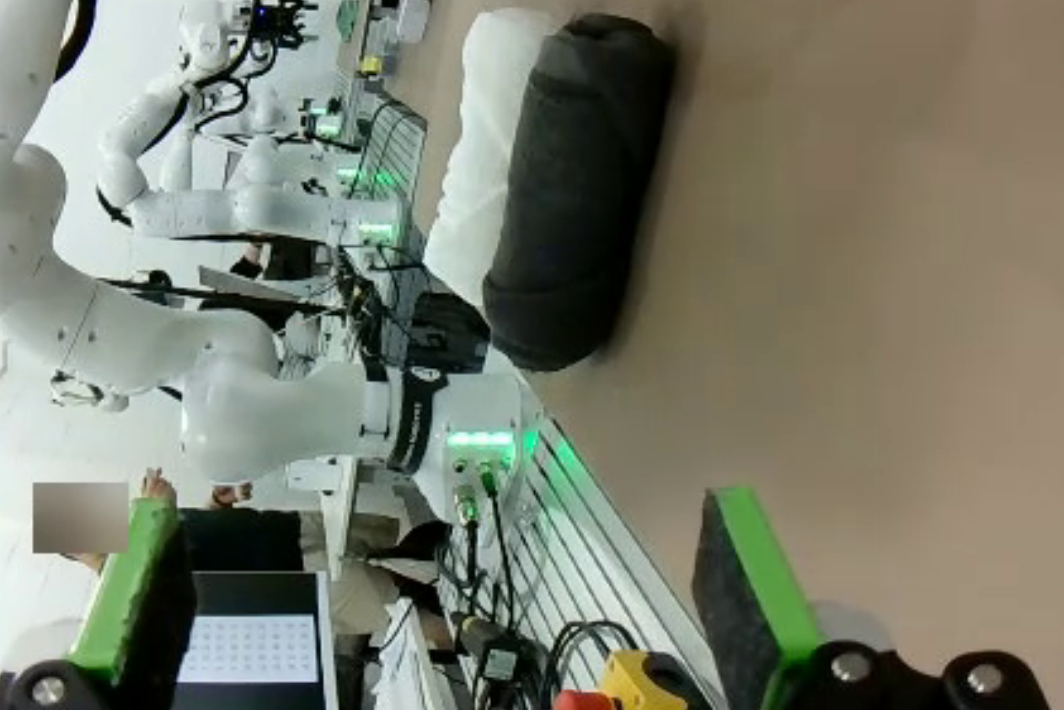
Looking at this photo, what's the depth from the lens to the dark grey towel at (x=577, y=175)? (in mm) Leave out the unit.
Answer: 505
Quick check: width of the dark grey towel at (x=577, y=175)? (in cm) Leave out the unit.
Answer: 8.1
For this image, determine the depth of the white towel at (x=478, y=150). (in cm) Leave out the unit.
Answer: 66.4
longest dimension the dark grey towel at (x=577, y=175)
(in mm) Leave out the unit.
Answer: 216
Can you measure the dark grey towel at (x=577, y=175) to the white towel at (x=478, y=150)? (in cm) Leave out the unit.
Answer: 17.1
